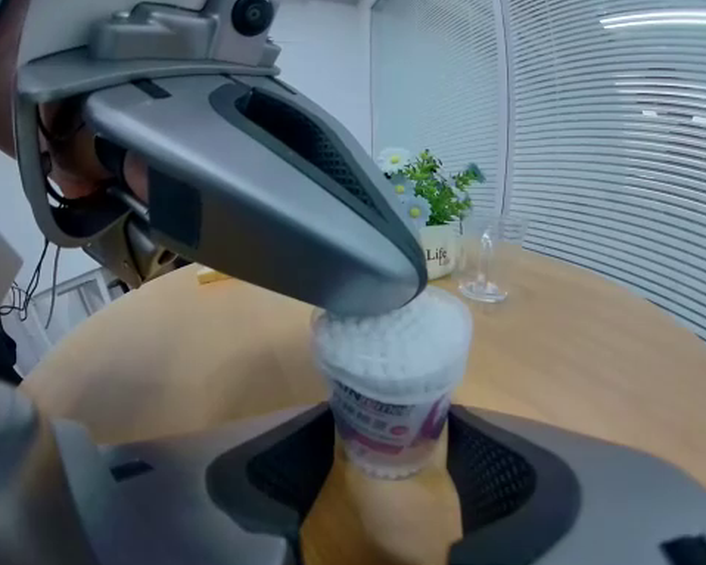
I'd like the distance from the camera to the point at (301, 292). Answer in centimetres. I'd say 6.4 cm.
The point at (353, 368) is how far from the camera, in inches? It's roughly 2.5 in from the lens.
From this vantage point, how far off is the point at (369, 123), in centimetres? Roughly 142.9 cm from the viewpoint.
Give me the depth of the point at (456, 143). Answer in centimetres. 76.8 cm from the camera.
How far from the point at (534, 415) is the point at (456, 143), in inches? About 38.7 in, straight-line.
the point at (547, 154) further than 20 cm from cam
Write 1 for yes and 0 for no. 1
